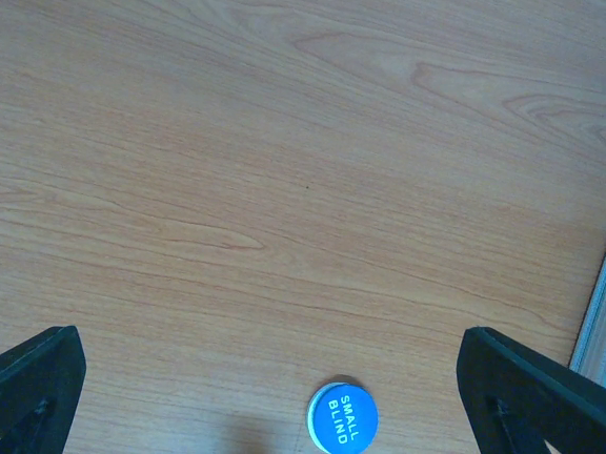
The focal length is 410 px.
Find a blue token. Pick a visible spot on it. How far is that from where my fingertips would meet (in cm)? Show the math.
Where the fingertips would meet: at (270, 351), depth ≈ 9.5 cm
Blue token: at (342, 416), depth ≈ 28.0 cm
Ahead = object depth - fingertip depth = 28.0 - 9.5 = 18.5 cm
Right of the fingertips ≈ 5.1 cm
Down from the fingertips ≈ 11.2 cm
Distance = sqrt(ahead^2 + right^2 + down^2) = sqrt(18.5^2 + 5.1^2 + 11.2^2) = 22.2 cm
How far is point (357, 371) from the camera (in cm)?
29.6
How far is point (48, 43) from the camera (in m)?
0.289
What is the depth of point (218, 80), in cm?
31.1
